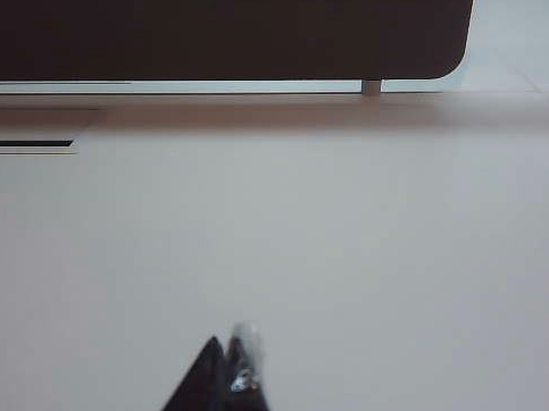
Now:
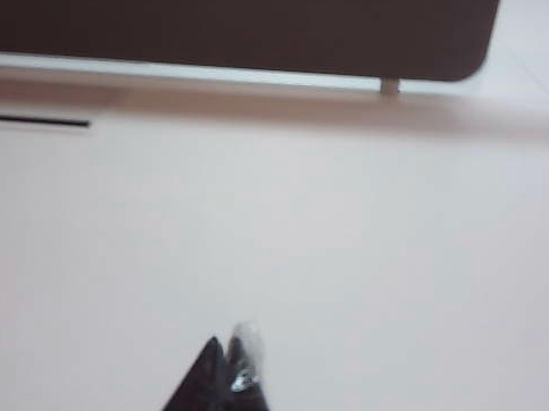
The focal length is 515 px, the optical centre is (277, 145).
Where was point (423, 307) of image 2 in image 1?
[409, 298]
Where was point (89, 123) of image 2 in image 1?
[72, 143]
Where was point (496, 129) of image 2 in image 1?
[479, 122]
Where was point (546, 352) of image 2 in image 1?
[535, 335]
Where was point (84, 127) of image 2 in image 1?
[68, 147]
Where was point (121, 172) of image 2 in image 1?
[103, 187]
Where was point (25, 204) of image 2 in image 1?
[7, 225]
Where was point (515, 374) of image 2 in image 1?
[504, 359]
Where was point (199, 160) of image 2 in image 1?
[182, 171]
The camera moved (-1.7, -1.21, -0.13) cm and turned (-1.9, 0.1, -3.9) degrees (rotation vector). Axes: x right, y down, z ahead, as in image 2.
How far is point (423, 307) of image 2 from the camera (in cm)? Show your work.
Match in image 1: (409, 298)
Lens distortion: small
Corrected for the turn = (409, 298) rotated by (1.9, -0.1, 3.9) degrees = (397, 288)
Parallax in x = 397 - 423 = -26 px
Pixels from centre = 397 - 277 = 120 px
Depth = (focal length * move right - pixels from centre * move ahead) / parallax = (515 * (-1.7) - 120 * (-0.13)) / (-26) = (-875.5 - (-15.6)) / (-26) = -859.9 / (-26) = 33.1 cm
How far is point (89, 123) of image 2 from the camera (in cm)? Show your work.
Match in image 1: (72, 143)
Lens distortion: small
Corrected for the turn = (72, 143) rotated by (1.9, -0.1, 3.9) degrees = (72, 112)
Parallax in x = 72 - 89 = -17 px
Pixels from centre = 72 - 277 = -205 px
Depth = (focal length * move right - pixels from centre * move ahead) / parallax = (515 * (-1.7) - (-205) * (-0.13)) / (-17) = (-875.5 - 26.65) / (-17) = -902.15 / (-17) = 53.1 cm
